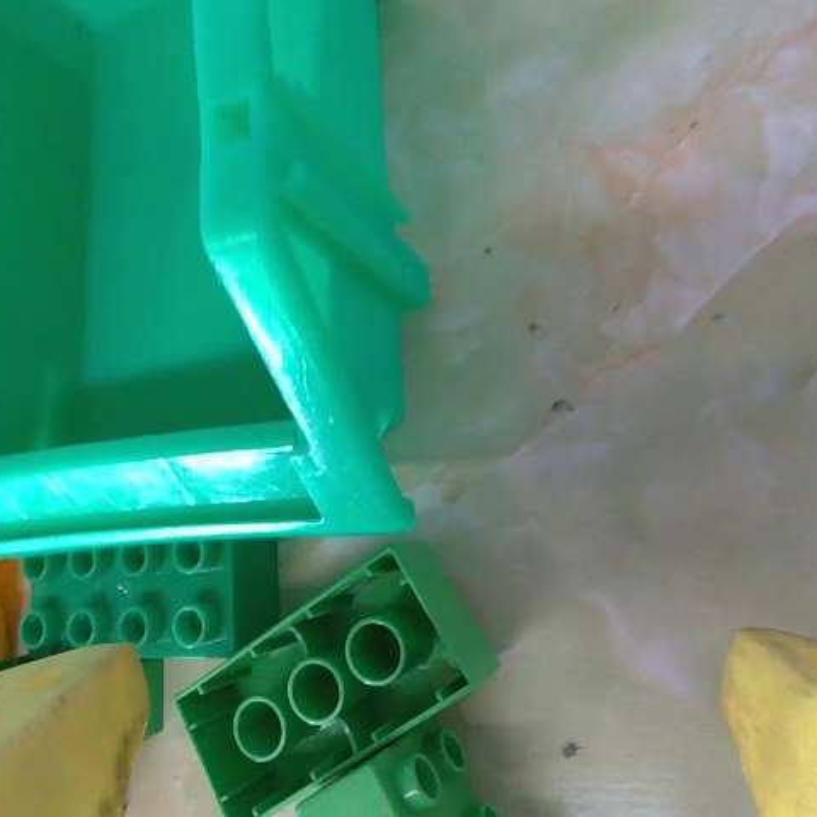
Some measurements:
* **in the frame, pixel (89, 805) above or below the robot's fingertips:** Below.
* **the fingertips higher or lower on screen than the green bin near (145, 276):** Lower.
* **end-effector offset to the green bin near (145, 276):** Left by 8.2 centimeters, up by 2.7 centimeters and forward by 12.1 centimeters.
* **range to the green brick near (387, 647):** 13.7 centimeters.
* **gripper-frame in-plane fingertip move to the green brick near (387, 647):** Left by 0.9 centimeters and down by 3.0 centimeters.
